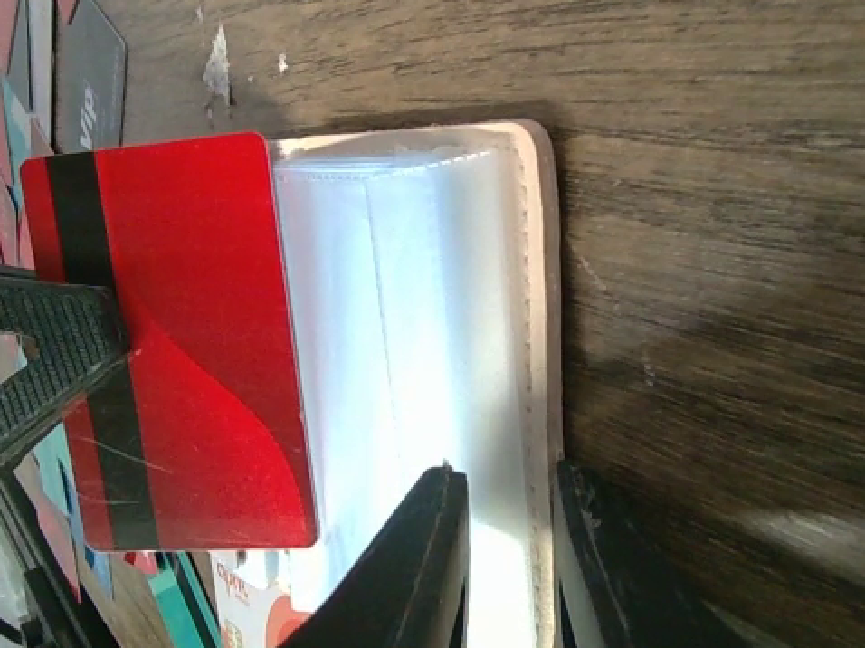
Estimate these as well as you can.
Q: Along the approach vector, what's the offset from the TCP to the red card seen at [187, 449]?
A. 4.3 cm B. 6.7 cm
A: A. 4.3 cm
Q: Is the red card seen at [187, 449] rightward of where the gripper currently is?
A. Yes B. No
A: B. No
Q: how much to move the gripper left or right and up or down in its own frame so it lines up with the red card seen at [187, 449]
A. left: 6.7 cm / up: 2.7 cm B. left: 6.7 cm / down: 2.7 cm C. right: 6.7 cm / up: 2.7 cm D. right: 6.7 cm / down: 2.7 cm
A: B. left: 6.7 cm / down: 2.7 cm
